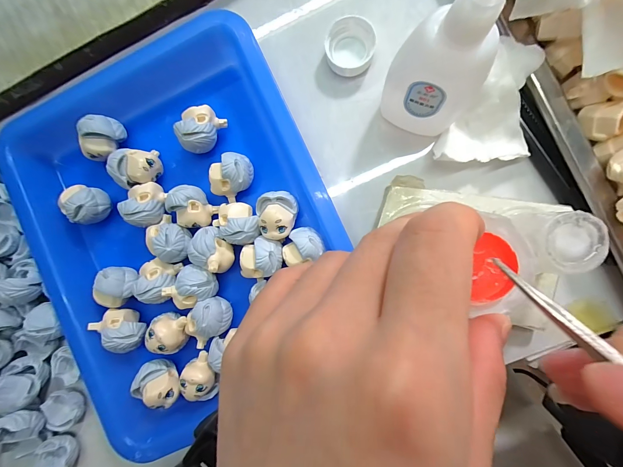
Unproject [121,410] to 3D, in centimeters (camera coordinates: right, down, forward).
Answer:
(-11.0, 10.3, 16.0)

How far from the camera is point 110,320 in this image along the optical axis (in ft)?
0.538

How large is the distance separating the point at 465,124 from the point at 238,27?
0.468 ft

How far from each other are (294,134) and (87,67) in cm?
16.1

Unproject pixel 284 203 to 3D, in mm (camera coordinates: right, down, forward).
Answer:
(-15, -17, 158)

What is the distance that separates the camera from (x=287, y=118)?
0.502 ft

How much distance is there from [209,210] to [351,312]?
0.129 metres

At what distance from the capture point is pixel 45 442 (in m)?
0.178

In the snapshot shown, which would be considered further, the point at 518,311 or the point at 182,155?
the point at 182,155

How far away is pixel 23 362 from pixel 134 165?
0.150m

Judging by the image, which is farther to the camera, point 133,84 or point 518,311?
point 133,84

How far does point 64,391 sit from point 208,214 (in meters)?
0.153

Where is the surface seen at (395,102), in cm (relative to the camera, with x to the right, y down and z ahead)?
(4.6, -7.2, 15.1)

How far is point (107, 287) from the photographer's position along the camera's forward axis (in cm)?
16.0

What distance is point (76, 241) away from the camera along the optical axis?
0.593 ft

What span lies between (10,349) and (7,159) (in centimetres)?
11.9

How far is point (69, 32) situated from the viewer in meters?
0.188

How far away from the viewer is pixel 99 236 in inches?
7.32

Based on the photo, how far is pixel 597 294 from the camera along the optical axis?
16.1 cm

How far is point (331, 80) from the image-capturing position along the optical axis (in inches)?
6.96
